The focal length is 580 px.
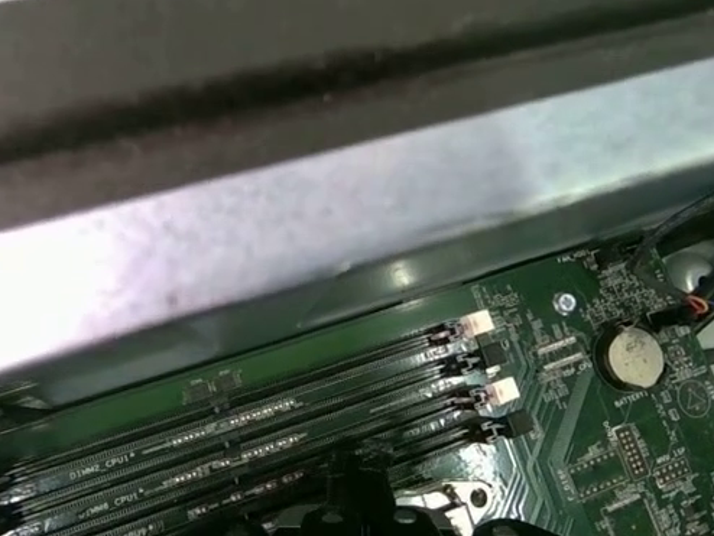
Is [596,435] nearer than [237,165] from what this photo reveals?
No

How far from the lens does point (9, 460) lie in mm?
154

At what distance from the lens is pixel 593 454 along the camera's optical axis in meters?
0.192

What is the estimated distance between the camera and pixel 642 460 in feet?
0.639

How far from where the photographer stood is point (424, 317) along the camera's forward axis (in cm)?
18.8

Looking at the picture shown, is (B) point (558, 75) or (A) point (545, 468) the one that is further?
(A) point (545, 468)

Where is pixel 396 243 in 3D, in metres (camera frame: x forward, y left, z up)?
(0.031, -0.002, 0.001)

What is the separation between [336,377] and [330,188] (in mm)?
152

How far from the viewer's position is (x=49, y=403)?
159mm

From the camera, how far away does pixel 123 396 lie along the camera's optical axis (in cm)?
16.5

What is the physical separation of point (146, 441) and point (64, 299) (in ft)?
0.499

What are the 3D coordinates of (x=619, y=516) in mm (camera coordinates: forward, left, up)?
(189, -84, -79)

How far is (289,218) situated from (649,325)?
8.14 inches

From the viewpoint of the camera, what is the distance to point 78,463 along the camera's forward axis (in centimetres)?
15.7

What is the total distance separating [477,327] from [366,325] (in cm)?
3.4

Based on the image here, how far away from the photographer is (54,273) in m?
0.027

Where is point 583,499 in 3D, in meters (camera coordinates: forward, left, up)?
(0.187, -0.072, -0.074)

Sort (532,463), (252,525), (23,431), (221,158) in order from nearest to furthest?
(221,158), (252,525), (23,431), (532,463)

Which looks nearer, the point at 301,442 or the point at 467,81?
the point at 467,81

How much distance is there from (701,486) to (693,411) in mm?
24

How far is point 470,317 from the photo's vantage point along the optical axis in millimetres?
175

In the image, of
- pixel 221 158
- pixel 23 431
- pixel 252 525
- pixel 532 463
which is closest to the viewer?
pixel 221 158

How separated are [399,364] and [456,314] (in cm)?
2.6
